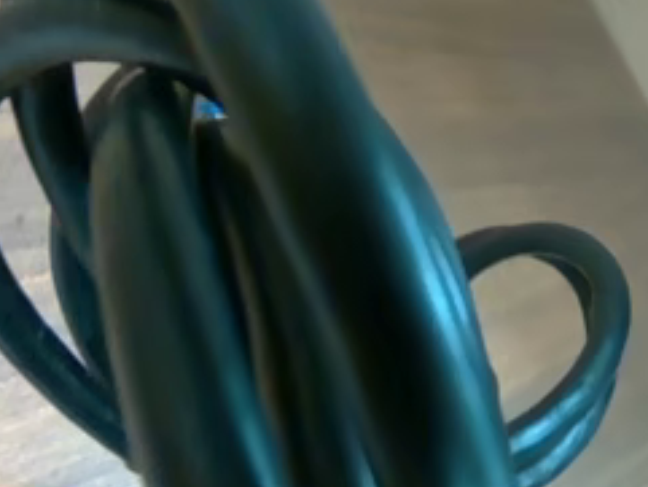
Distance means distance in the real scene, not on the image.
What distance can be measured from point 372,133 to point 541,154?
671 millimetres

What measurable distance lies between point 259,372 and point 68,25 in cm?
3.8

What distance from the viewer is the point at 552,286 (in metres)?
0.623

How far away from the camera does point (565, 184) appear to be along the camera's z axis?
70.3 centimetres

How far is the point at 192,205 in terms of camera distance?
68 millimetres

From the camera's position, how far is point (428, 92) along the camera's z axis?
0.638 metres

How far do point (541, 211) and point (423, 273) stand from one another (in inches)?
24.77

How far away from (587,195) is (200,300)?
69.4cm

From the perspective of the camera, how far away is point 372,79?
605mm

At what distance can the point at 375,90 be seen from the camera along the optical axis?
0.600 meters

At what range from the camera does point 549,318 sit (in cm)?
60.3

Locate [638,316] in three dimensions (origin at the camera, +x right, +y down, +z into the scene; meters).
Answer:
(0.257, 0.059, 0.683)

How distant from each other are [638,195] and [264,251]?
77.6 cm

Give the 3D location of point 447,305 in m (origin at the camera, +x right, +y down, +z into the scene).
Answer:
(0.008, 0.004, 0.056)

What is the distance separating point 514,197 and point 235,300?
1.970 feet

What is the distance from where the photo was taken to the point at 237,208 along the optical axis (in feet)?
0.220

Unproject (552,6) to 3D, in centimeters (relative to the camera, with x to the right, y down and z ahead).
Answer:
(22.5, -23.5, 84.6)

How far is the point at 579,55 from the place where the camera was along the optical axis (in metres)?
0.836
